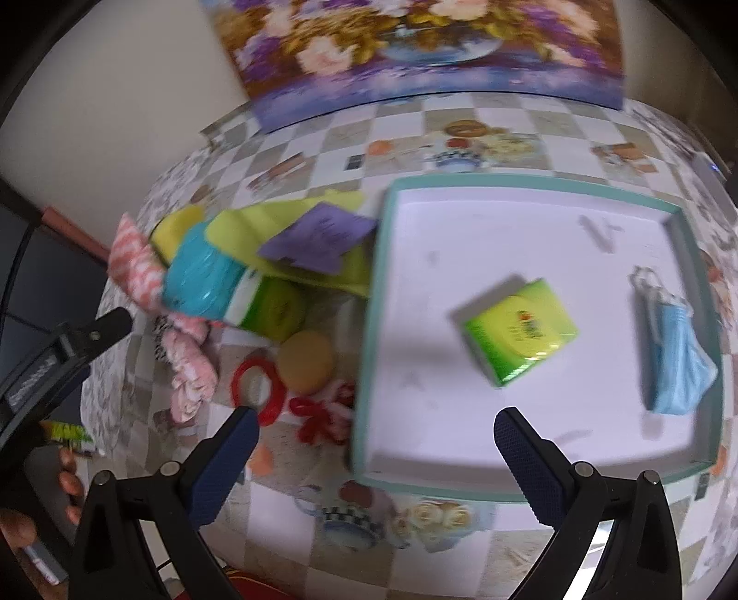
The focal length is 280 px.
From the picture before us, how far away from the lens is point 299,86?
305mm

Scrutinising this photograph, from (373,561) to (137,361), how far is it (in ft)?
1.327

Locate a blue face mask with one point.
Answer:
(678, 360)

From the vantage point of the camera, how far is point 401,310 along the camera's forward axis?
0.209m

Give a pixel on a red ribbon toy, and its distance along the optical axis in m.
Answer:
[323, 418], 0.184 m

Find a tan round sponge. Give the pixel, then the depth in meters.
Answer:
(306, 363), 0.209 meters

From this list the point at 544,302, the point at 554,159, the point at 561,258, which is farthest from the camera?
the point at 554,159

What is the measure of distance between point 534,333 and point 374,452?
13.2cm

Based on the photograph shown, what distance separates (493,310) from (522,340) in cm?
2.6

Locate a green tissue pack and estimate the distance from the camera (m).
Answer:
(521,333), 0.154 m

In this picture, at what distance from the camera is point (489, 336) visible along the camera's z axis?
161 millimetres

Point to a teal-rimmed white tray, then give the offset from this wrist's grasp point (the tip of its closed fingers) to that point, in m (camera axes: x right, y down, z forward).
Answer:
(383, 259), offset (0.006, -0.084, 0.073)

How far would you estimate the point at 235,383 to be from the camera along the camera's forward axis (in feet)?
0.760

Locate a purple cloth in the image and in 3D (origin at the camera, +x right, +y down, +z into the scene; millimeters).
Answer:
(318, 236), at (-38, -62, 187)

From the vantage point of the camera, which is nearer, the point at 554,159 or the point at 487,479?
the point at 487,479

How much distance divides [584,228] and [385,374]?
0.680ft

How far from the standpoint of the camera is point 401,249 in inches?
8.86

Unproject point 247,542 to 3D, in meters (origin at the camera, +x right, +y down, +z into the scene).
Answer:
(-0.117, 0.202, 0.187)

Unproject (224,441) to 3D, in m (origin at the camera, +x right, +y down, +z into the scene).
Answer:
(-0.048, 0.038, 0.077)

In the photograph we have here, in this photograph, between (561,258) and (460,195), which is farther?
(460,195)

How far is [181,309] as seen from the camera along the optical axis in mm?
179

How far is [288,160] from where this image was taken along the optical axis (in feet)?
1.074

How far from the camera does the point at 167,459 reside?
0.796 ft
